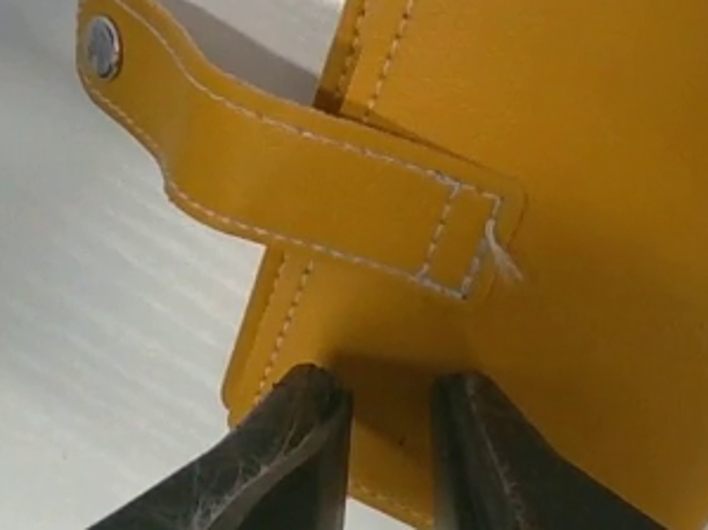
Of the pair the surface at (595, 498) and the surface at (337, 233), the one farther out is the surface at (337, 233).
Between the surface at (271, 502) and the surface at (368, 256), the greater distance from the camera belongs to the surface at (368, 256).
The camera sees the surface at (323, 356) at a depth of 14.9 centimeters.
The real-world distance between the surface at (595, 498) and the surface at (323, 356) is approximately 6.3 centimeters.
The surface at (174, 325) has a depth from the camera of 18.1 centimeters.
